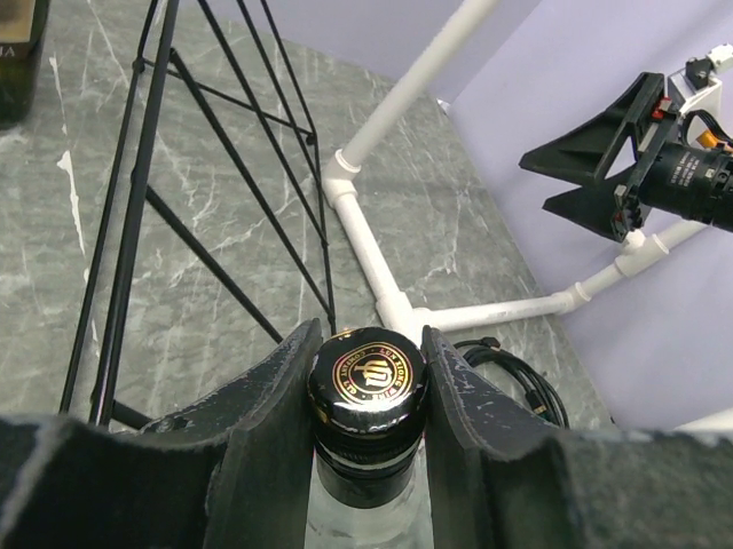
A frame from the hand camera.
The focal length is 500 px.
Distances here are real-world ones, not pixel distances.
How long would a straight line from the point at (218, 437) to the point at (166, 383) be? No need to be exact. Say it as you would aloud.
Thirty-two centimetres.
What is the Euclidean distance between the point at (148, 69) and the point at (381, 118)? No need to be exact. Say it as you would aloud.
Twenty-five centimetres.
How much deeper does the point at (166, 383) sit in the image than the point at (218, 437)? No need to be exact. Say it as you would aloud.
Twenty-nine centimetres.
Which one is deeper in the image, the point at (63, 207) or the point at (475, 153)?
The point at (475, 153).
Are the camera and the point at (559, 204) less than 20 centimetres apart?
No.
